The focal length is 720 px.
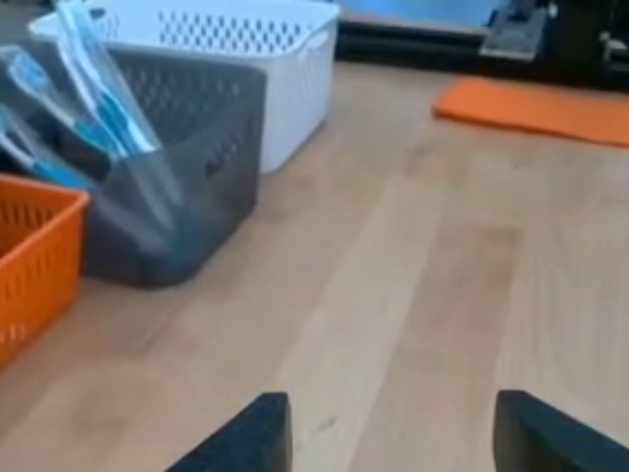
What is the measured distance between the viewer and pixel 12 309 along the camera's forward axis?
0.320 m

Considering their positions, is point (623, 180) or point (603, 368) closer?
point (603, 368)

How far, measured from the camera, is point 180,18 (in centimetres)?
60.8

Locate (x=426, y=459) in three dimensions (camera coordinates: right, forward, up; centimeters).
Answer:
(4.5, 28.0, -8.9)

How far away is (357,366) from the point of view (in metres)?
0.329

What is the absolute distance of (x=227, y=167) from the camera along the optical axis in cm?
39.7

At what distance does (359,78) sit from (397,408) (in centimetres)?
43.4

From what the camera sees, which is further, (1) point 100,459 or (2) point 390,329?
(2) point 390,329

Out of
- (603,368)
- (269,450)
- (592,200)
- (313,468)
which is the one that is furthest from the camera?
(592,200)

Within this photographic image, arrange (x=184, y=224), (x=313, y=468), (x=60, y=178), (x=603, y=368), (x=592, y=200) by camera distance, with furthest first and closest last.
(x=592, y=200) > (x=60, y=178) > (x=184, y=224) > (x=603, y=368) > (x=313, y=468)

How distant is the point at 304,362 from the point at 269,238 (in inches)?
4.55

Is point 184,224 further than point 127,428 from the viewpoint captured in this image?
Yes

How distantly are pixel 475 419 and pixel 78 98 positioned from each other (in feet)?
1.002

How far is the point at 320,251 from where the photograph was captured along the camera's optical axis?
417 mm

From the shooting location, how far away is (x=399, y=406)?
307mm

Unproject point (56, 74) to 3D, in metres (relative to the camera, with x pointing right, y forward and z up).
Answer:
(-0.162, 0.459, 0.101)

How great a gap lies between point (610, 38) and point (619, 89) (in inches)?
2.18

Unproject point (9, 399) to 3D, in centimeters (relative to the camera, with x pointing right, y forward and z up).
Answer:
(-13.3, 30.8, -7.2)

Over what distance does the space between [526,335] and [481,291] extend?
0.133 feet

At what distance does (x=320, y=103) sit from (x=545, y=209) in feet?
0.637

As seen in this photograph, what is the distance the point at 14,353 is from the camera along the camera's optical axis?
0.334 metres

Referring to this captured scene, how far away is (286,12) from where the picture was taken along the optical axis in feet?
1.879

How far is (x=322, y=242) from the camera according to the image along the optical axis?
42.5cm
